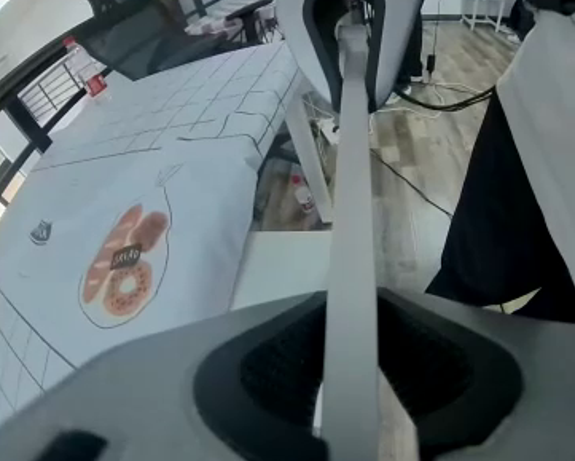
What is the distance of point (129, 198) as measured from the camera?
307 millimetres

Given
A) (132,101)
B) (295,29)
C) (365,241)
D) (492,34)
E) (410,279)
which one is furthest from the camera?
(492,34)

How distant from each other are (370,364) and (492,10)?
11.924 ft

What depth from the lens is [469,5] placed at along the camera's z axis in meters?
1.502

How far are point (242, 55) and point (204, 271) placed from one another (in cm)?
50.9

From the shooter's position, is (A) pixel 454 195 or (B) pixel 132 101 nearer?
(B) pixel 132 101

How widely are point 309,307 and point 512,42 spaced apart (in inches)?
127.93

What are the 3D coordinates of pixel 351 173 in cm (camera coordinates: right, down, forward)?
(3.1, -2.8, 11.4)

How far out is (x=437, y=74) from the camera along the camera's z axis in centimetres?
136.6

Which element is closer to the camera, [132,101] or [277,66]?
[277,66]

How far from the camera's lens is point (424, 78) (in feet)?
4.481

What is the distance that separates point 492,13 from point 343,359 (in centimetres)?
366.0

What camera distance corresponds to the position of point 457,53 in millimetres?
1435

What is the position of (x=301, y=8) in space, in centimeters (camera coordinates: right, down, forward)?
(0.2, -14.9, 12.2)

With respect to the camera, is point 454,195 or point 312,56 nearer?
point 312,56

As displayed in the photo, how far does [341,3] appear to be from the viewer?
144mm

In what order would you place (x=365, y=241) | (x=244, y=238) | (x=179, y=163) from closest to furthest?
(x=365, y=241) → (x=244, y=238) → (x=179, y=163)

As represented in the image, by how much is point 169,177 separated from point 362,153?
269 mm

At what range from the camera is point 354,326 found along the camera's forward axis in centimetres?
9.0

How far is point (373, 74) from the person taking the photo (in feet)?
0.428

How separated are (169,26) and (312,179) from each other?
40.77 inches

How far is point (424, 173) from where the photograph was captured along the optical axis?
1.022 m

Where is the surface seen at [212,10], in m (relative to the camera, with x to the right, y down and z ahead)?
(-0.654, -1.565, 1.341)
